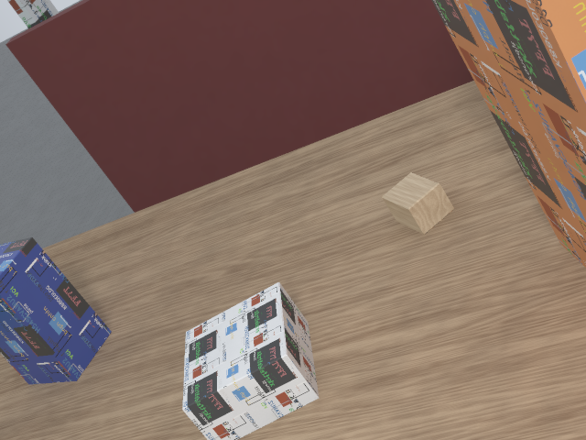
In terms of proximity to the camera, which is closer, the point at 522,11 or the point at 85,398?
the point at 522,11

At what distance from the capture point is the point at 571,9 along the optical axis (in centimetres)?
44.9

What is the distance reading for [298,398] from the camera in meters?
0.755

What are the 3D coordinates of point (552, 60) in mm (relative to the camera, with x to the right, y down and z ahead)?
(122, -75, 479)

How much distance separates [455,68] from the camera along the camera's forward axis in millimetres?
1287

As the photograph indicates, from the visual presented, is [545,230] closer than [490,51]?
No

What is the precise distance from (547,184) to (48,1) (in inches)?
85.34

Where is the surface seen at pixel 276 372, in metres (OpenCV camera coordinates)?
(-0.012, 0.111, 0.743)

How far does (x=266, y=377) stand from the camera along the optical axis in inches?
29.29

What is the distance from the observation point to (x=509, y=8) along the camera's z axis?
19.43 inches

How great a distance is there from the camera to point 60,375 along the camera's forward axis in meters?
0.983

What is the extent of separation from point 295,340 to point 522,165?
0.710 feet

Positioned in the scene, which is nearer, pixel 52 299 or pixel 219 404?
pixel 219 404

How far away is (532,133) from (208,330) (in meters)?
0.330

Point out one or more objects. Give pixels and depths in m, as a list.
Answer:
- box [248,366]: 0.750 m

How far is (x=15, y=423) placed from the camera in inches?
38.56

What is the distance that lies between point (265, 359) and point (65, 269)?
1.751 ft

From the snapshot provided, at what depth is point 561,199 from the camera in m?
0.648
